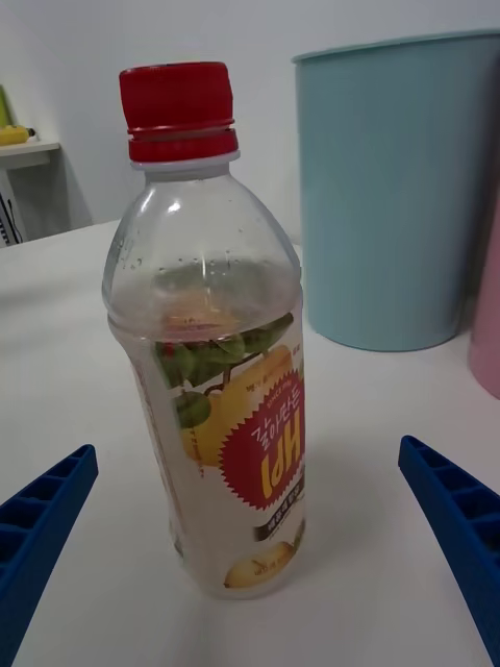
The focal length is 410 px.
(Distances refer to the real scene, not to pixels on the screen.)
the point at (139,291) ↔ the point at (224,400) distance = 43 millimeters.
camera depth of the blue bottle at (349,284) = No blue bottle in view.
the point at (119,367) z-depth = 371 millimeters.
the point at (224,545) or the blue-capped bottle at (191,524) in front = Not found.
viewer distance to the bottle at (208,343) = 121 millimeters.
